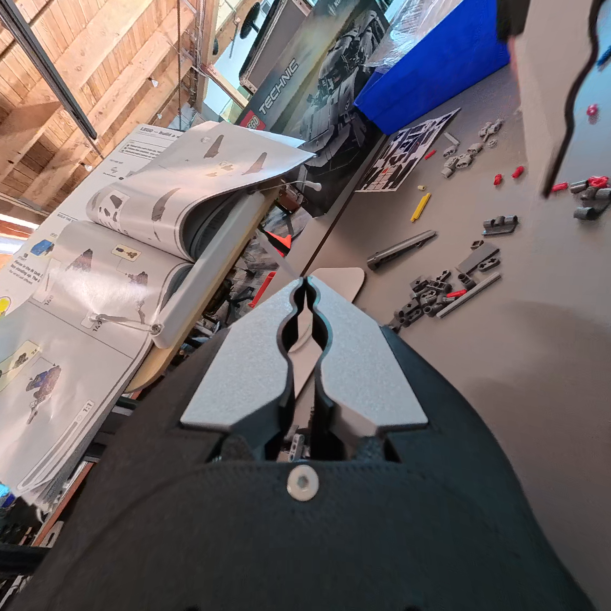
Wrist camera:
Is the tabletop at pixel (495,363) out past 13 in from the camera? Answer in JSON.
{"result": false}

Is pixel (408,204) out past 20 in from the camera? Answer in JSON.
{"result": false}

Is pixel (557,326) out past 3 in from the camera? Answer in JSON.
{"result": true}

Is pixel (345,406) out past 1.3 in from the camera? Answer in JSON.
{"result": true}

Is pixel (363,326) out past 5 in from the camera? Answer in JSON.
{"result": false}

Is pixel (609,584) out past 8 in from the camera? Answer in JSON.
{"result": false}

